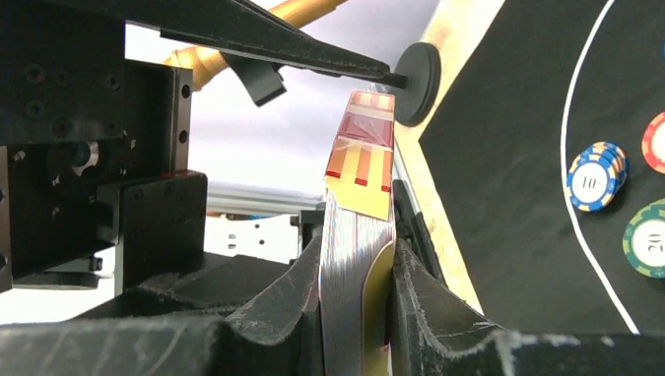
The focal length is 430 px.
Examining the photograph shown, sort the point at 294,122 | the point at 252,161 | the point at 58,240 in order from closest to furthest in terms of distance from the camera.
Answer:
the point at 58,240 → the point at 294,122 → the point at 252,161

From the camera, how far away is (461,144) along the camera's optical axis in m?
0.457

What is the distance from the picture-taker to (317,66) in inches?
5.97

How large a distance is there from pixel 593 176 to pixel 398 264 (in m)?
0.236

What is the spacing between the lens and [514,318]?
0.357 metres

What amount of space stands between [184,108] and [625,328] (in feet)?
0.968

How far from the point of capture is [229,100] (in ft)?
2.244

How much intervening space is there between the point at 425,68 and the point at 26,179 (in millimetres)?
457

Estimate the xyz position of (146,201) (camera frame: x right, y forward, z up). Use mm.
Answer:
(-71, 170, -5)

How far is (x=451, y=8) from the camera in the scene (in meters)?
0.504

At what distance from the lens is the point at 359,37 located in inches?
24.56

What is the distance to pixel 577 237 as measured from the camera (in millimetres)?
304

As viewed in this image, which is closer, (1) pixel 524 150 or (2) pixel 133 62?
(2) pixel 133 62

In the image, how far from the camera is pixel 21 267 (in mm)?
144

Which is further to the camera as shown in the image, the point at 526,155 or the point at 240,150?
the point at 240,150

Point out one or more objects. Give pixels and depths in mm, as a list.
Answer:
- playing cards [360,156]: 142 mm

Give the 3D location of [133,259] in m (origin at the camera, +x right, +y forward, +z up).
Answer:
(-0.076, 0.170, -0.027)

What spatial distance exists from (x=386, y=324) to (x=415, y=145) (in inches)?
17.96
